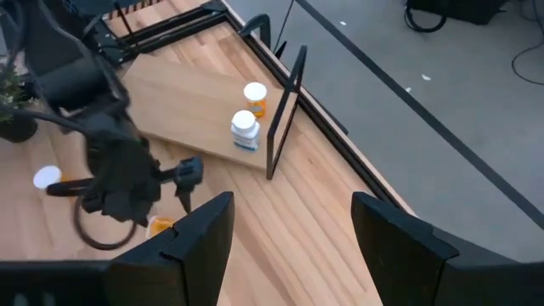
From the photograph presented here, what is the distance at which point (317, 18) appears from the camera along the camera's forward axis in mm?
2103

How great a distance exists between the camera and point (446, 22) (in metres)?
2.074

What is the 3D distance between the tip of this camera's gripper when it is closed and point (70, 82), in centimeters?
32.0

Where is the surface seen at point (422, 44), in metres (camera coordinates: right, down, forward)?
(1.105, -0.786, 1.970)

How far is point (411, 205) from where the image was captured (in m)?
1.435

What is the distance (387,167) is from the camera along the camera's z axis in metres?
1.533

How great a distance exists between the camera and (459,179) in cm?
150.1

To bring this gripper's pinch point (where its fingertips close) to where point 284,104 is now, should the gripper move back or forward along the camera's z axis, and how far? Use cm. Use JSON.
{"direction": "forward", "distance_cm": 32.9}

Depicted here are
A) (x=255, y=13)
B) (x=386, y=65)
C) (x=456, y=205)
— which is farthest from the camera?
(x=255, y=13)

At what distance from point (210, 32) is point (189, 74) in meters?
0.201

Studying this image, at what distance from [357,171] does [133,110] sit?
49.7cm

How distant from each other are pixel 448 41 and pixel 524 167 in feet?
3.294

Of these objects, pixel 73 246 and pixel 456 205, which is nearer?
pixel 73 246

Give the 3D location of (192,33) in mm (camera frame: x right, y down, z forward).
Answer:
(-214, -336, 769)

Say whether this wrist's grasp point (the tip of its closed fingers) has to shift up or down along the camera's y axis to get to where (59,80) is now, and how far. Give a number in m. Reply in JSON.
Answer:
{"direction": "up", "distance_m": 0.100}

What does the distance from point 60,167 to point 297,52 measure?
1673 millimetres

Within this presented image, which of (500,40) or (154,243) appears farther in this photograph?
(500,40)

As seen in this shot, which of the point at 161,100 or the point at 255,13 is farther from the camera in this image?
the point at 255,13

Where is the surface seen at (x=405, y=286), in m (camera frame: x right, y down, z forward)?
(0.036, 0.035, 0.072)

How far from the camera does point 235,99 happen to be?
24.09 inches

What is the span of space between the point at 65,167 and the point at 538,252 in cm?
194.1

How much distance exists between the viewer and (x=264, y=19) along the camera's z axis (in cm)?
75.4

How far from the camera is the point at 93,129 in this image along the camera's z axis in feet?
0.939

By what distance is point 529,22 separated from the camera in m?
2.067

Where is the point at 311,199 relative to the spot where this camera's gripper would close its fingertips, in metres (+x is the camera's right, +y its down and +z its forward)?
(0.074, 0.072, 0.445)

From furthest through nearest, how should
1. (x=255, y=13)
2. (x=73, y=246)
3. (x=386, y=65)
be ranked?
(x=255, y=13)
(x=386, y=65)
(x=73, y=246)

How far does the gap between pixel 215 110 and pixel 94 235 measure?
1.110 feet
